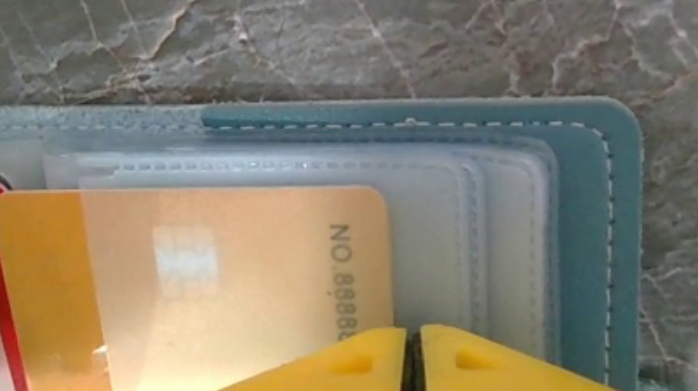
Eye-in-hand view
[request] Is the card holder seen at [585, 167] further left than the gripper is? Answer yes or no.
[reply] No.
